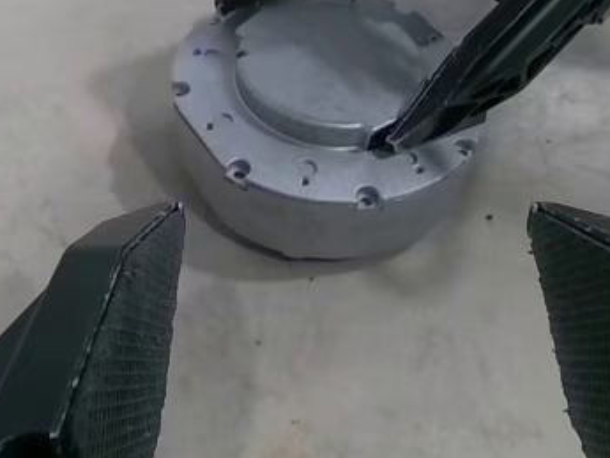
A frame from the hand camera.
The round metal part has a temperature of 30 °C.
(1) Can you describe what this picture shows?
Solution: A round, grey metal part with holes around its rim sits on a pale surface, with a black tool or gripper touching its top and two dark textured jaws at the sides of the view.
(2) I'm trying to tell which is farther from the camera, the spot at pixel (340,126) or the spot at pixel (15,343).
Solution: spot at pixel (340,126)
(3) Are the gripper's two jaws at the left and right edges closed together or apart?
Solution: The two jaws are apart, with a wide gap between them.
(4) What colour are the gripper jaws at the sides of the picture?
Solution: The gripper jaws are black.
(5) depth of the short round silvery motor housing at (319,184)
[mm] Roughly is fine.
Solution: 179
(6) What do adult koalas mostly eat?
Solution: Adult koalas mostly eat eucalyptus leaves.
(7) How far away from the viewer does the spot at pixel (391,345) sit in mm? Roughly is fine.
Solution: 184
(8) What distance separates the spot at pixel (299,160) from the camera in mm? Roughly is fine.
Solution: 184
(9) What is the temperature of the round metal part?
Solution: 30 °C
